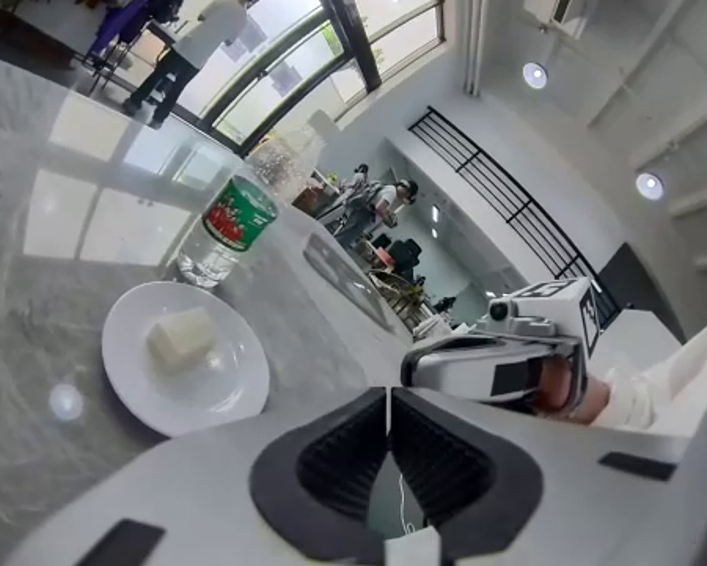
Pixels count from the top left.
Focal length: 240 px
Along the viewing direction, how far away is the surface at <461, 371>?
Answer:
Close to 4.9 in.
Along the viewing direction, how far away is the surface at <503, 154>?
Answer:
Close to 127.8 in.
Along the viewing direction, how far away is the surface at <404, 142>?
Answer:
Close to 154.4 in.
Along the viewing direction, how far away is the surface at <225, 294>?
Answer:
Close to 11.4 in.
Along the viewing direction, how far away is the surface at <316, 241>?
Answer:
Close to 29.8 in.
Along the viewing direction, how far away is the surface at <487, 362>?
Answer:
Close to 5.0 in.
